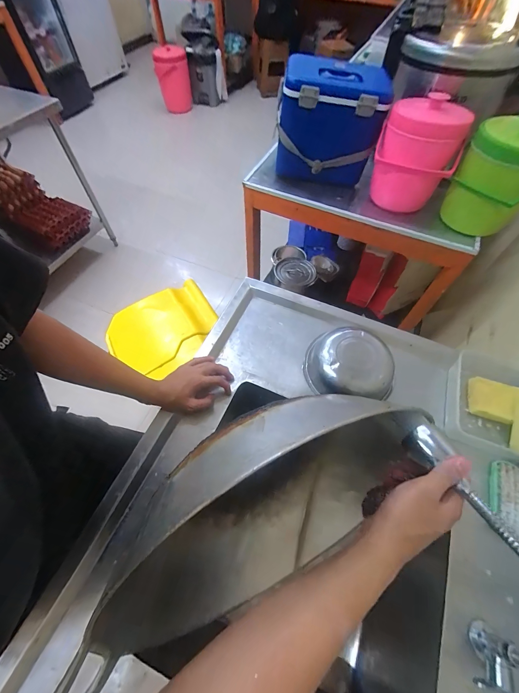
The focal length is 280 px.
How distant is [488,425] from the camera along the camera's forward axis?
575 millimetres

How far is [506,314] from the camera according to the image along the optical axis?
3.205 ft

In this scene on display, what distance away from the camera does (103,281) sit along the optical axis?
2054 millimetres

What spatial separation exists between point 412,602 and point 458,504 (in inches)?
22.67

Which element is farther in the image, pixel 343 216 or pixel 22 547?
pixel 343 216

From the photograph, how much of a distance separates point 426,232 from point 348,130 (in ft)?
1.285

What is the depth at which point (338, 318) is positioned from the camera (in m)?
0.696

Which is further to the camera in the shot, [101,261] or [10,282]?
[101,261]

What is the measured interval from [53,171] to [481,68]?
205.6cm

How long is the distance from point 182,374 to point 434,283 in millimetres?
1000

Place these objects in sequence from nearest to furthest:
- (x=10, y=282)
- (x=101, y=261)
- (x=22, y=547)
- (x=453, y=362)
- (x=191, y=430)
(x=22, y=547), (x=10, y=282), (x=191, y=430), (x=453, y=362), (x=101, y=261)

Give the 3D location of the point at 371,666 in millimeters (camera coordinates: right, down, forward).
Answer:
(240, 687, 604)

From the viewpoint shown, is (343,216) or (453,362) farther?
(343,216)

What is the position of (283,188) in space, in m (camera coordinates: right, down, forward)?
(0.084, -0.563, 0.999)

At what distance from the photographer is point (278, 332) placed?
69.1cm

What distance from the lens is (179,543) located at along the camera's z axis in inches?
23.22

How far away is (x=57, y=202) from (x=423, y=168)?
1.984 meters

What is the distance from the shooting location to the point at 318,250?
182.8 centimetres

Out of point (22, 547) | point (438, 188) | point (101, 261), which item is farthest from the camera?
point (101, 261)

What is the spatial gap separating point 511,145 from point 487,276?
0.548 meters

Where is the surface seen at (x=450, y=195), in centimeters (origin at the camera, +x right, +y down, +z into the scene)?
(56.8, -44.9, 83.7)

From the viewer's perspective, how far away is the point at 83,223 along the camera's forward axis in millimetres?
1723

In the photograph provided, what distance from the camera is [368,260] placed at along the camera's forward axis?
136.0cm
